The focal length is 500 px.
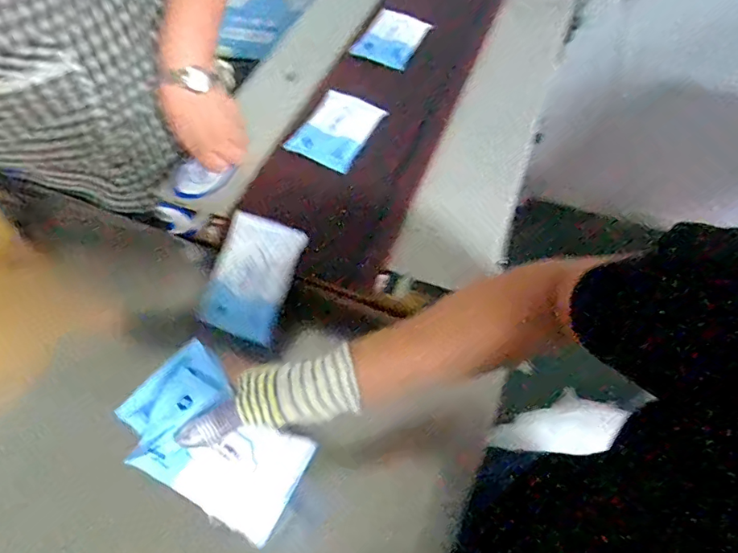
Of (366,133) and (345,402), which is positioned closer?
(345,402)

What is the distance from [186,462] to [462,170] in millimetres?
400

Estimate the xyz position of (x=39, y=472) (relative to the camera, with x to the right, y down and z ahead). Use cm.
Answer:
(-50.5, 30.0, 76.2)

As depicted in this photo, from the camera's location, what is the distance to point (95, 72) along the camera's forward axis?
0.587 m

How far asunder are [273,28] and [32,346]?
1.124m

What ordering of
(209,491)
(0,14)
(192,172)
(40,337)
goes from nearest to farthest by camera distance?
(209,491)
(0,14)
(192,172)
(40,337)

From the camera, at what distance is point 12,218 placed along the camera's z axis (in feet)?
2.329

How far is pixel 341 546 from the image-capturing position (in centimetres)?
60.0

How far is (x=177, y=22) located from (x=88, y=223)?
0.350 meters

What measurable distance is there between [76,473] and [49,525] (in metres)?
0.082

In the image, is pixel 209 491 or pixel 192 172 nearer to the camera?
pixel 209 491

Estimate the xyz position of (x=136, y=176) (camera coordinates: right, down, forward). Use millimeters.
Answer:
(-318, -137, 687)

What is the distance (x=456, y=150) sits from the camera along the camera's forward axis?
55.6 cm

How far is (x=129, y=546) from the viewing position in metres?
0.814

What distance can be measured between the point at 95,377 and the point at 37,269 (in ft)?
0.645

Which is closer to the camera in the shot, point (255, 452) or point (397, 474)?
point (255, 452)

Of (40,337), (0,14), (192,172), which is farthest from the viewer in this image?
(40,337)

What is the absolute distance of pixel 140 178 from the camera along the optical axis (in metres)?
0.689

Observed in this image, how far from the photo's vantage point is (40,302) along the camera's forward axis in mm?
751

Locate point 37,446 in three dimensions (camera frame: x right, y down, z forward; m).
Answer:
(-0.505, 0.259, 0.758)

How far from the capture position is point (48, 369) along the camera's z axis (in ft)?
2.517

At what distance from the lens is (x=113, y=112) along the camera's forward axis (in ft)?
2.047

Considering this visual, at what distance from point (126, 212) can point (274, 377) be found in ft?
1.714
